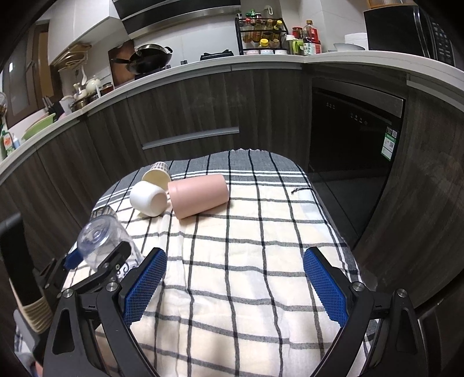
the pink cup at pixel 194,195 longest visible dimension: 0.102 m
